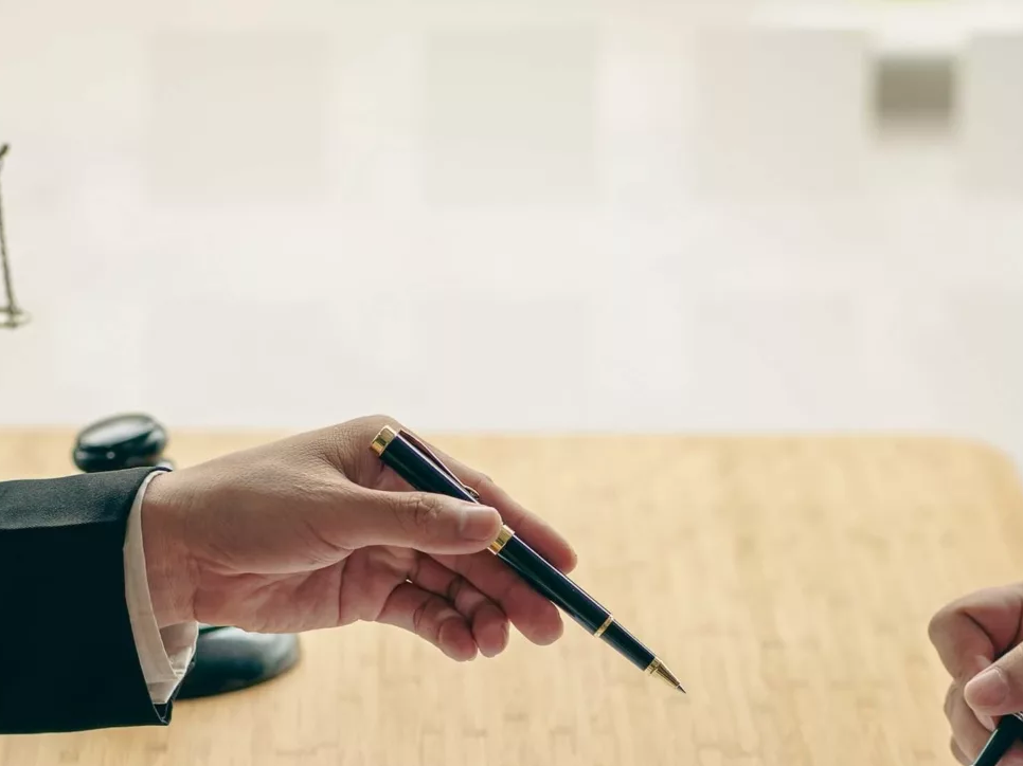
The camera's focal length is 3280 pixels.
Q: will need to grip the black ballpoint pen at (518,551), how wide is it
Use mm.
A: 10 millimeters
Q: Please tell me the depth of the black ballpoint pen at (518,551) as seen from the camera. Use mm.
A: 1194 millimeters
